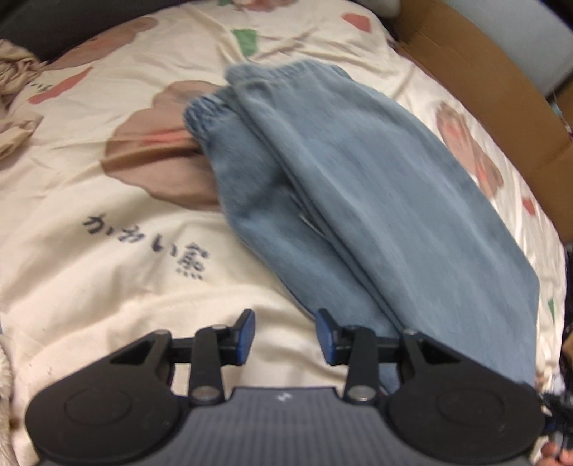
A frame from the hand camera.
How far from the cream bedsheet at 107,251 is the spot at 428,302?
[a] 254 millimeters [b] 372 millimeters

[a]

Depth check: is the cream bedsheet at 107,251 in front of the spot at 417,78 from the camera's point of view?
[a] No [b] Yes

[b]

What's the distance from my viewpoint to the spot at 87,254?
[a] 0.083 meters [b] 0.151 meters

[b]

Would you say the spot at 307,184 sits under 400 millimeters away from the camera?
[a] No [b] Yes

[b]

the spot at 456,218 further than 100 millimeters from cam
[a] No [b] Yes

[b]

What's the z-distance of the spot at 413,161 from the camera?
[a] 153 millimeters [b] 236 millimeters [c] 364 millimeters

[b]

